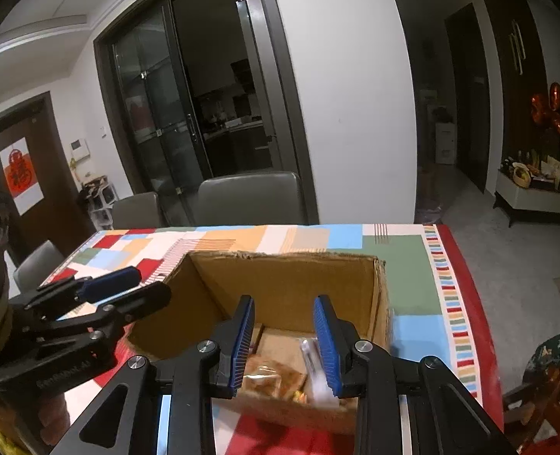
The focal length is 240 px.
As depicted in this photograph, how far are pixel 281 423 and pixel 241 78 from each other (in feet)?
12.65

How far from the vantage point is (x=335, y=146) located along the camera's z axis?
3.886 ft

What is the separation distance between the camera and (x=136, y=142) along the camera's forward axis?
5.404ft

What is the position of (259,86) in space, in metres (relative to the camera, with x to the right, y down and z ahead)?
(-0.132, -0.914, 1.336)

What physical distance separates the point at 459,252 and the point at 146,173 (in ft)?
7.07

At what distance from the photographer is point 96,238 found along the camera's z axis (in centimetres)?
89.3

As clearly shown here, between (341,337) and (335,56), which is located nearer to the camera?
(341,337)

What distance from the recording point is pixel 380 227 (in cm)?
51.1

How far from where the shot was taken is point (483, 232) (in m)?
1.37

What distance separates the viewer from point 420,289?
335 mm

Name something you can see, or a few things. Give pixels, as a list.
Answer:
- blurred white wrapper [319, 380]

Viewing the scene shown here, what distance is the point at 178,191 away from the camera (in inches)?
70.74

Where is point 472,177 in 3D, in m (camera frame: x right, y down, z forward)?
(2.284, -0.631, 2.099)

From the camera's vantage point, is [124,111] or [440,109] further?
[440,109]

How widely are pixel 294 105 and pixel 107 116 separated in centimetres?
156.0

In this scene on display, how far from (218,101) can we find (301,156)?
9.731 ft

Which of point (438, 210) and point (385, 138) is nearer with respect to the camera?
point (385, 138)

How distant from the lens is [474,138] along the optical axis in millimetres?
1906
